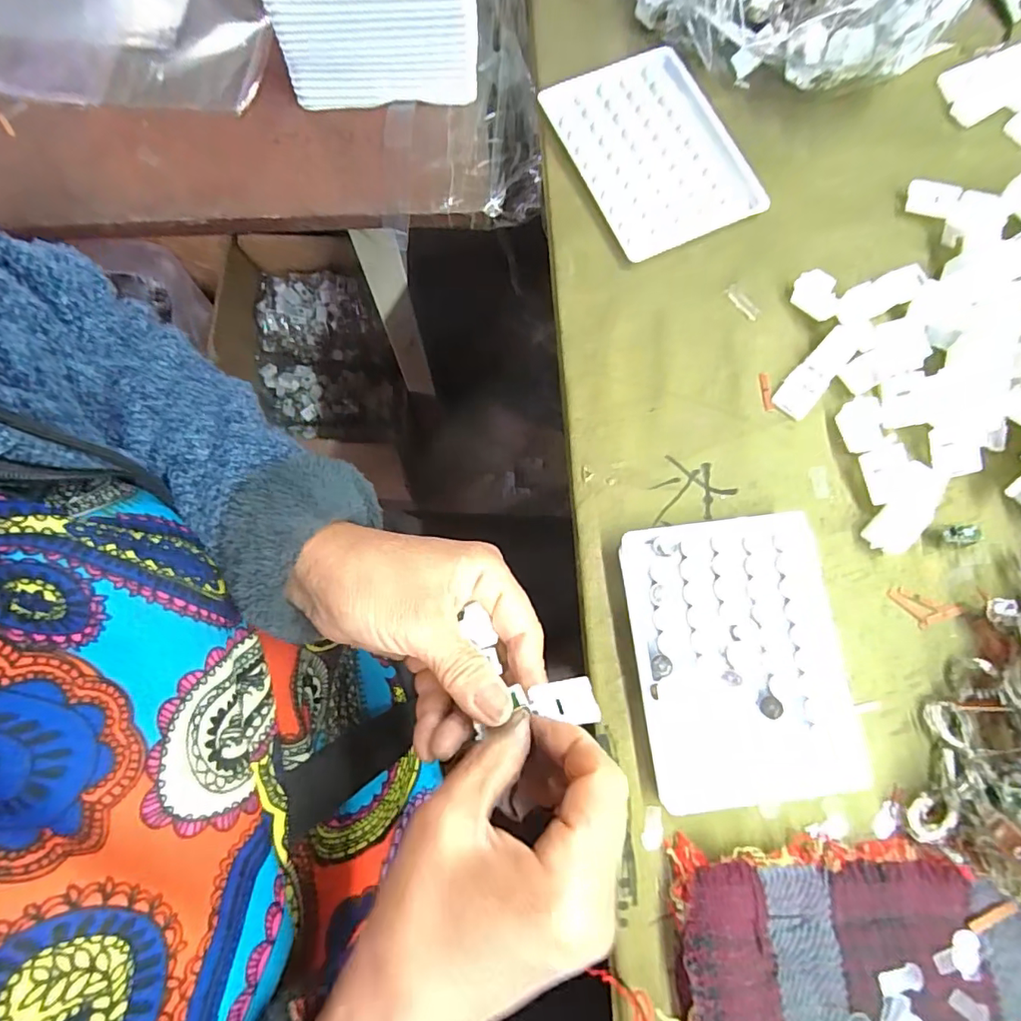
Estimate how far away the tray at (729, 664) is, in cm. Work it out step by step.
Opposite edges: (725, 518), (772, 805)
Real size ≈ 14.1 cm
Size in pixels = √((772 - 725)² + (805 - 518)²) = 291 px
Focal length ≈ 540 px
Distance from the camera = focal length · real size / size in pixels = 540 · 14.1 / 291 = 26.2 cm
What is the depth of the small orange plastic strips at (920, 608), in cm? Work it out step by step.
Opposite edges: (886, 592), (961, 615)
Real size ≈ 4.0 cm
Size in pixels = √((961 - 886)² + (615 - 592)²) = 78 px
Distance from the camera = focal length · real size / size in pixels = 540 · 4.0 / 78 = 27.7 cm
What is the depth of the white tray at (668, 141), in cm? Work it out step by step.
Opposite edges: (606, 65), (704, 236)
Real size ≈ 12.1 cm
Size in pixels = √((704 - 606)² + (236 - 65)²) = 197 px
Distance from the camera = focal length · real size / size in pixels = 540 · 12.1 / 197 = 33.2 cm
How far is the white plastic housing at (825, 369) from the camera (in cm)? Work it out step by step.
Opposite edges: (864, 322), (788, 417)
Real size ≈ 6.7 cm
Size in pixels = √((864 - 788)² + (417 - 322)²) = 122 px
Distance from the camera = focal length · real size / size in pixels = 540 · 6.7 / 122 = 29.7 cm
